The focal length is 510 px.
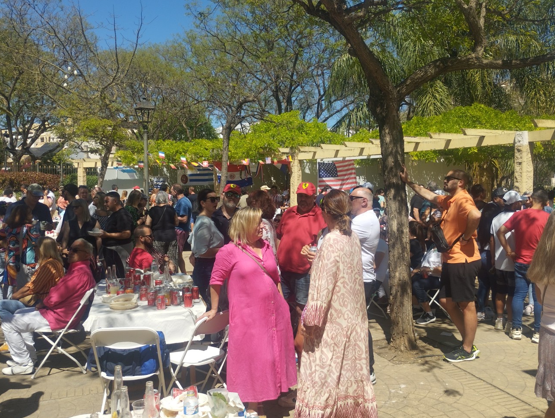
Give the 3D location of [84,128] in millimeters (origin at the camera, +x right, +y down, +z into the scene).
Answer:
(-7072, -2963, 19124)

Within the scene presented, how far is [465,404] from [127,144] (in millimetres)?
20215

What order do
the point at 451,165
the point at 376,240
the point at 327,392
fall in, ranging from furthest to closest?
the point at 451,165, the point at 376,240, the point at 327,392

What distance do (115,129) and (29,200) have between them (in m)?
12.9

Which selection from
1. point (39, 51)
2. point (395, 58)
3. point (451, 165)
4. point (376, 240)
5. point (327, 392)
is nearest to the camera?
point (327, 392)

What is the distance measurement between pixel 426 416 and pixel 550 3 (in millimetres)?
5576

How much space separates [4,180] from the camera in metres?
31.2

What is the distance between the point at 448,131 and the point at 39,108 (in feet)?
78.9

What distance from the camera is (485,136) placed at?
11.0 metres

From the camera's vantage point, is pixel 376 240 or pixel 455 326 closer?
pixel 376 240

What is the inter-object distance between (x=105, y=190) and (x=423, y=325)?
21.0 metres

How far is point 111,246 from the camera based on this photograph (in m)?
7.29

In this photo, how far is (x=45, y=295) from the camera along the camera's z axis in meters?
5.50

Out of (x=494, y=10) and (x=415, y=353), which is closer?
(x=415, y=353)

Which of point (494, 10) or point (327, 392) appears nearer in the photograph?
point (327, 392)

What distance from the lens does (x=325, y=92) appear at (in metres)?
28.2

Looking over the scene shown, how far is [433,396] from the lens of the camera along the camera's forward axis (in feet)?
14.7

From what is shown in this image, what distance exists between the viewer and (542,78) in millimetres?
18470

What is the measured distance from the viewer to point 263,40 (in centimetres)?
2316

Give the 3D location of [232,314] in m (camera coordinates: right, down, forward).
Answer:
(-0.33, 0.77, 3.77)

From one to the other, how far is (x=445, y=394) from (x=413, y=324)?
1.18 m

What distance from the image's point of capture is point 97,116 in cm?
1974

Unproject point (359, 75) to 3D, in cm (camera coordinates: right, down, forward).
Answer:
(311, -506, 1936)
